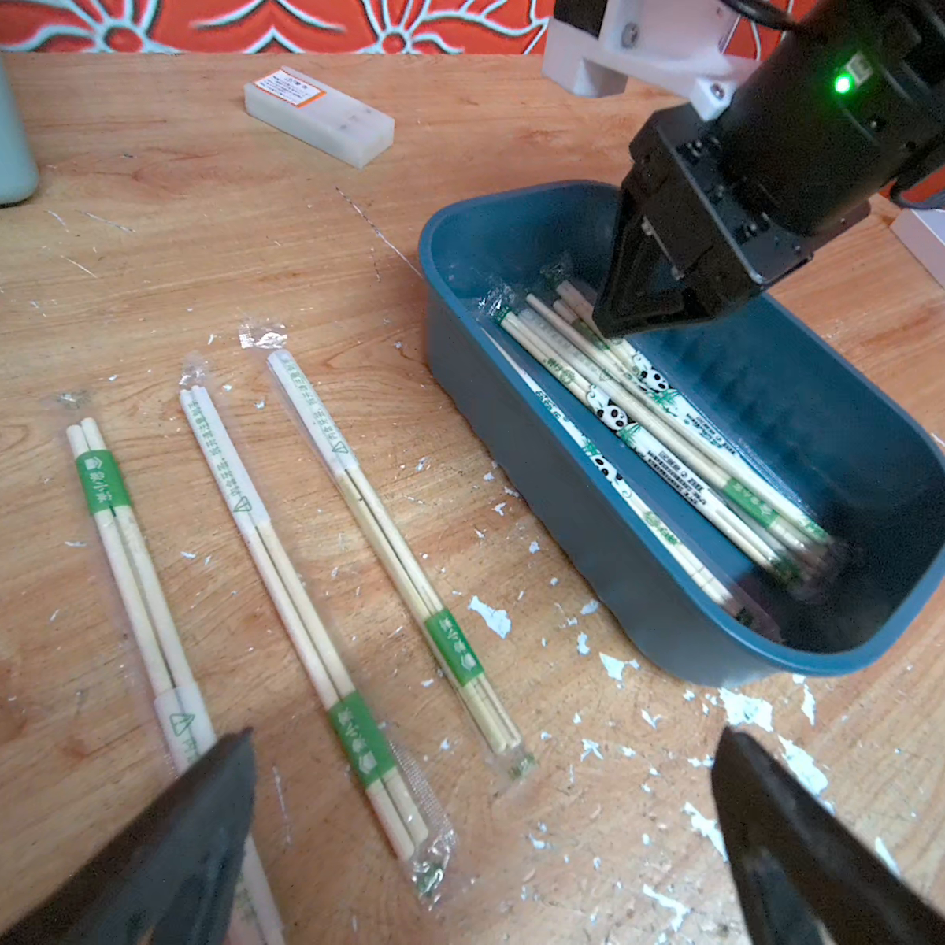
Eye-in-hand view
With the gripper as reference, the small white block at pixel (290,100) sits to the left.
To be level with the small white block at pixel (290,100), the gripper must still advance 0.379 metres.
